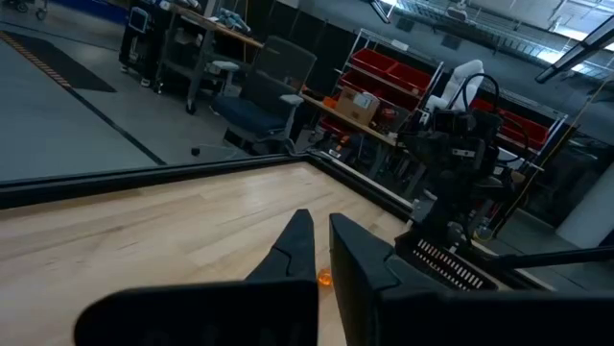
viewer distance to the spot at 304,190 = 0.7 m
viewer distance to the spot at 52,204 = 0.3 m
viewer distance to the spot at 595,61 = 3.9 m
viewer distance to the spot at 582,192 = 4.2 m
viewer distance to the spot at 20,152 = 1.7 m
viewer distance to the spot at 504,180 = 0.7 m
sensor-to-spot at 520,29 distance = 4.1 m
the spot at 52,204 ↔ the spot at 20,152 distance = 2.0 m
